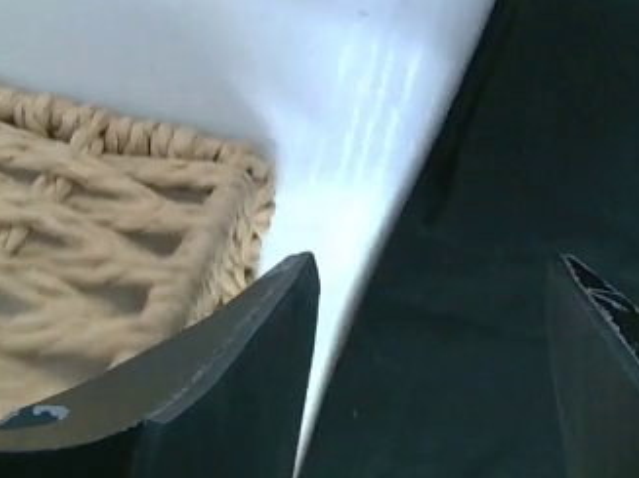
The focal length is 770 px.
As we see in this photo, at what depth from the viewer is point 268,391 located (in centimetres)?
10.8

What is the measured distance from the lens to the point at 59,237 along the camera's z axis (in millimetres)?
172

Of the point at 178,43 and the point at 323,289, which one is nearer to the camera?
the point at 178,43

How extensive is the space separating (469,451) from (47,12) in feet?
0.532

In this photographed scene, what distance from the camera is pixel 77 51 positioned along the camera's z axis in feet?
0.595

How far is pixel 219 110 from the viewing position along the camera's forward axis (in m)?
0.181

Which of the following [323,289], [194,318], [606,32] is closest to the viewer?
[606,32]

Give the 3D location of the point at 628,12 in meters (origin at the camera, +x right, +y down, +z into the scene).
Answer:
(0.060, -0.045, 0.141)

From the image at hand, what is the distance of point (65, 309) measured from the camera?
0.520 ft

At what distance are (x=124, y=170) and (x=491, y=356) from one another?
4.11 inches

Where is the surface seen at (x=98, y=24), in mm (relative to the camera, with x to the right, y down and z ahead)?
(-49, -48, 176)

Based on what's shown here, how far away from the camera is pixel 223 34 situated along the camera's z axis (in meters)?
0.169

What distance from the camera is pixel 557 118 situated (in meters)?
0.159

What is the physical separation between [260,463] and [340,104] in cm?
9.0

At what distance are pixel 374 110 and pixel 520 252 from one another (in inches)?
1.98

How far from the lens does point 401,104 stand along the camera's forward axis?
0.168 m

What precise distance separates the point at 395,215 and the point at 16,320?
0.274ft

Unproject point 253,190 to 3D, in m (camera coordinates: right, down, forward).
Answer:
(-0.015, -0.012, 0.186)

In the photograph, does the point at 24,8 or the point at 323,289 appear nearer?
the point at 24,8

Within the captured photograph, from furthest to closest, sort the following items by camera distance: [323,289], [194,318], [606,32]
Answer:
[323,289] → [194,318] → [606,32]

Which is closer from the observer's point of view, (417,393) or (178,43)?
(178,43)

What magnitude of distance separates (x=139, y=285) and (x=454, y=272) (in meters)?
0.075

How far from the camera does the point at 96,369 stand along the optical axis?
14.9 centimetres
